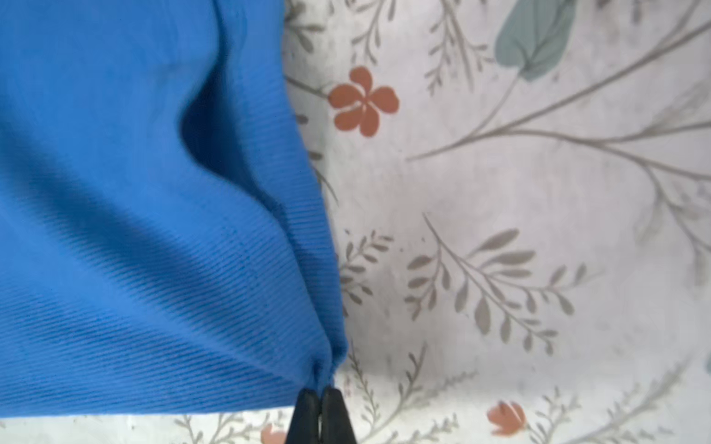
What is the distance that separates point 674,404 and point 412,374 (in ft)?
0.243

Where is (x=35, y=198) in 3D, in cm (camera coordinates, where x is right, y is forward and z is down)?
(-10.0, 8.6, -0.7)

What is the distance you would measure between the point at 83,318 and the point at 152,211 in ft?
0.166

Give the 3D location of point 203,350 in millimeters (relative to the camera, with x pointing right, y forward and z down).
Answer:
(-52, 99, 41)

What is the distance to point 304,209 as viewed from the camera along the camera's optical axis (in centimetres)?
9.5

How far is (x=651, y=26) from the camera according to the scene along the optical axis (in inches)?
3.37

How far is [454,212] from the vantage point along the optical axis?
9.5 centimetres

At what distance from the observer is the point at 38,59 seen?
0.084 m

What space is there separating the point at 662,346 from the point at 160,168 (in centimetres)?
15.3

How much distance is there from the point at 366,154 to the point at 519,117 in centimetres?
4.2

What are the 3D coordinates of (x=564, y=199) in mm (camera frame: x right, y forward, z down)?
(57, 93, -6)

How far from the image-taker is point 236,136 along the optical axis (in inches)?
3.53

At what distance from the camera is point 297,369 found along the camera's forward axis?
96 mm

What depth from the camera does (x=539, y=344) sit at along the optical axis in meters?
0.100

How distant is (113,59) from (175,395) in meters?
0.105

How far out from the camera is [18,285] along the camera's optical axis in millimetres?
98

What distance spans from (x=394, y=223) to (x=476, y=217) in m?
0.023

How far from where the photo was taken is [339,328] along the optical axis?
10.0 centimetres
